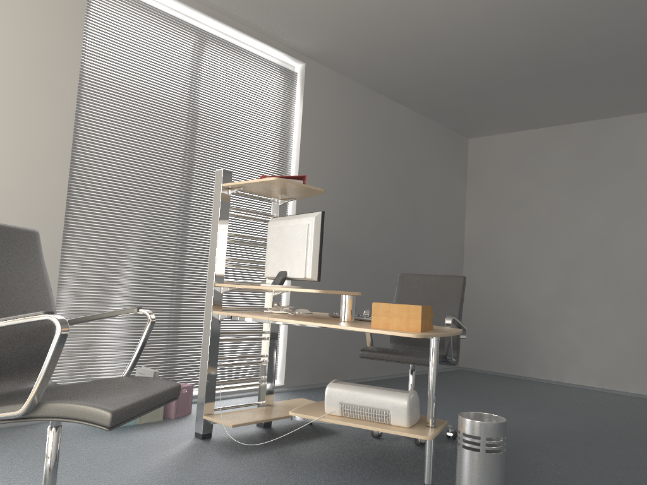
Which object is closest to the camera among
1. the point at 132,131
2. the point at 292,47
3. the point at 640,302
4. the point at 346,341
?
the point at 132,131

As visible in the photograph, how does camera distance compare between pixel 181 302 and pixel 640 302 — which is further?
pixel 640 302

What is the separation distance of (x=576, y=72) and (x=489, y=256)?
2592mm

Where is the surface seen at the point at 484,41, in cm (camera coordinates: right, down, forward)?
(131, -164, 457)

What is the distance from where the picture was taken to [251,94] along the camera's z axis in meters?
4.70

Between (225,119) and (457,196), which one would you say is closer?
(225,119)

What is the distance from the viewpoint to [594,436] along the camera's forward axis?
3879mm

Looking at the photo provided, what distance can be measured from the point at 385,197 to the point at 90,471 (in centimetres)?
412

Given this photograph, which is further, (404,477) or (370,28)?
(370,28)

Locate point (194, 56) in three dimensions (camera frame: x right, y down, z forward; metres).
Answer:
(-0.98, -1.42, 4.29)

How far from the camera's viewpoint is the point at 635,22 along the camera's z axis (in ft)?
13.5

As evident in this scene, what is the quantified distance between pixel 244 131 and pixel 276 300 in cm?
168

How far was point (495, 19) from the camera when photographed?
4210 mm

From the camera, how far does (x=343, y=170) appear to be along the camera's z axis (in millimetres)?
5467

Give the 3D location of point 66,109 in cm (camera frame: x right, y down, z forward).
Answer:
(-160, -83, 349)

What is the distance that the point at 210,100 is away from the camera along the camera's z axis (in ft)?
14.4

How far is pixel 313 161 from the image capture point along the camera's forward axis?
5152mm

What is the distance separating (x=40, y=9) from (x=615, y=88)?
494 cm

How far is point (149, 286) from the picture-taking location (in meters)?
3.97

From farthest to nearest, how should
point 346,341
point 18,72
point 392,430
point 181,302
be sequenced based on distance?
1. point 346,341
2. point 181,302
3. point 18,72
4. point 392,430

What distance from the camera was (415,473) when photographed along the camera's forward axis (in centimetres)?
281

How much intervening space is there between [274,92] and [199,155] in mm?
1015

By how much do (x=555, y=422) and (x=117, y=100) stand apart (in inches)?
156
